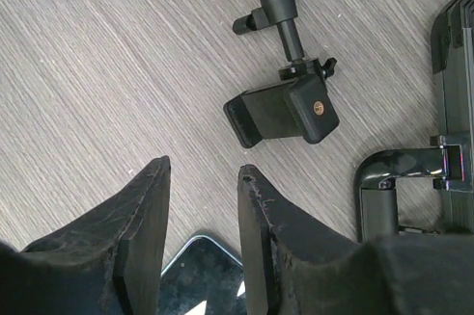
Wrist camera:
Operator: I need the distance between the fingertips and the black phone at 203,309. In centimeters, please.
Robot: Something like 18.8 cm.
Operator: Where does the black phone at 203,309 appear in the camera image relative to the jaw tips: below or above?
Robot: In the camera image, the black phone at 203,309 is below the jaw tips.
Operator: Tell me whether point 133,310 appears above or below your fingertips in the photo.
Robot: Point 133,310 appears below the fingertips in the photo.
